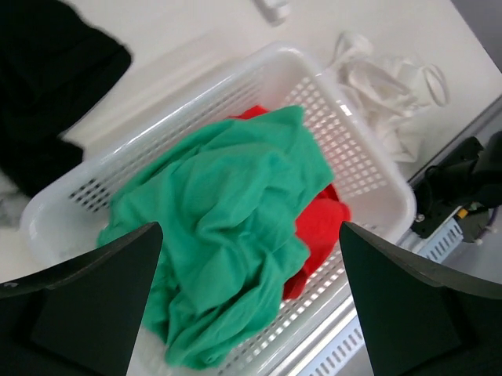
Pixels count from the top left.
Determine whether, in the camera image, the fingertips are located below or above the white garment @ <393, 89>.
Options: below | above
below
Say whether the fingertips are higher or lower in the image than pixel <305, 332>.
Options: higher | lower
higher
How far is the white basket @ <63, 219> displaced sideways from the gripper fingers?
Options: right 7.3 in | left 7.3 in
left 7.3 in
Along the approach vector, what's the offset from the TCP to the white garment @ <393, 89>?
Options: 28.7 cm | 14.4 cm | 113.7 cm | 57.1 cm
28.7 cm
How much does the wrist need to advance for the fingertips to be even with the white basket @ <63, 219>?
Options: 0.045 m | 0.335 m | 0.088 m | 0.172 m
0.088 m
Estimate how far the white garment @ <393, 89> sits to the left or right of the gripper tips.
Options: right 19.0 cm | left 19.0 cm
right 19.0 cm
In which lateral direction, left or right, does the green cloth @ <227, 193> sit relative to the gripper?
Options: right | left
left
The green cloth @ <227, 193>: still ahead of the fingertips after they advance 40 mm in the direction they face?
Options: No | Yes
Yes
